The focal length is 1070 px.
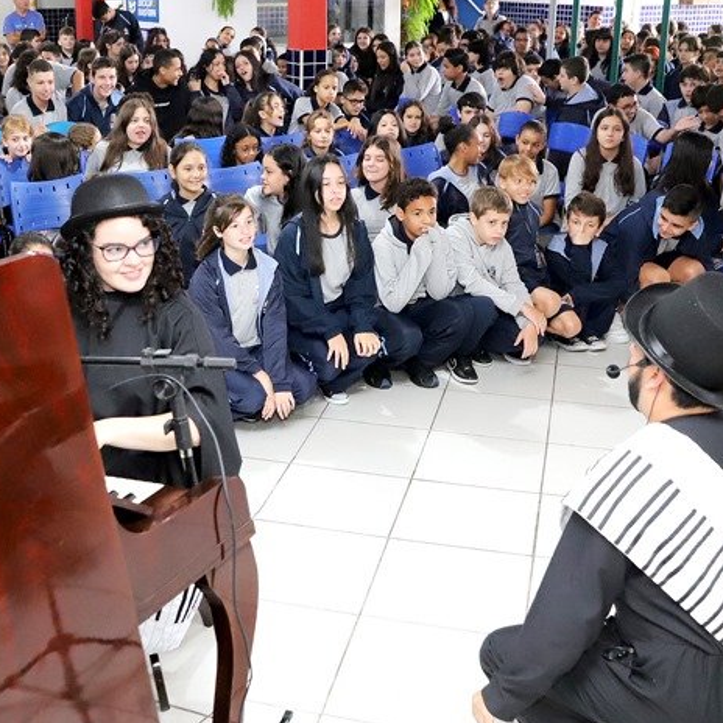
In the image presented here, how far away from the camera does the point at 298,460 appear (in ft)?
14.8

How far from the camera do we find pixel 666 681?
234cm

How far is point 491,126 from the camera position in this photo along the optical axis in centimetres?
703

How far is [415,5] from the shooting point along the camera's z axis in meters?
13.4

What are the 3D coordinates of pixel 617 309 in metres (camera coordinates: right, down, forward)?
(1.52, -0.31, 6.30)

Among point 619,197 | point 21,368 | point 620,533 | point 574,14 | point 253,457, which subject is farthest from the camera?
point 574,14

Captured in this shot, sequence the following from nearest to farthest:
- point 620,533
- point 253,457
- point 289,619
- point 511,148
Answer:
point 620,533 < point 289,619 < point 253,457 < point 511,148

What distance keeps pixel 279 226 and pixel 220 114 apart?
5.45ft

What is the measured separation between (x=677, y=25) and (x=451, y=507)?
11.2 metres

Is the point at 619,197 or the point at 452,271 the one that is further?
the point at 619,197

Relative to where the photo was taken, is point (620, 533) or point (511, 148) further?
point (511, 148)

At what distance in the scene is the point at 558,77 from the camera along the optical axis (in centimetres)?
927

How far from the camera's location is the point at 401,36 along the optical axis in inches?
529

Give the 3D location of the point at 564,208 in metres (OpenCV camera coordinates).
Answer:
(1.34, -1.01, 7.04)

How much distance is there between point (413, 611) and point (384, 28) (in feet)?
35.3

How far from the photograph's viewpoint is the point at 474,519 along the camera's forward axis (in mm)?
4030

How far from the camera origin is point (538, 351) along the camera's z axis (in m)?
5.89

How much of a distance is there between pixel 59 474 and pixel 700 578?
1.31 metres

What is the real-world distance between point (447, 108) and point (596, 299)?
4.39m

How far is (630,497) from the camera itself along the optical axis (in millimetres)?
2163

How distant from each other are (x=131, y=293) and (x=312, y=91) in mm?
6167

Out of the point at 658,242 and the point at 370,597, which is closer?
the point at 370,597

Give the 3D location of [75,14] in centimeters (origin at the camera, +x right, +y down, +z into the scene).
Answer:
(-441, -535, 1647)
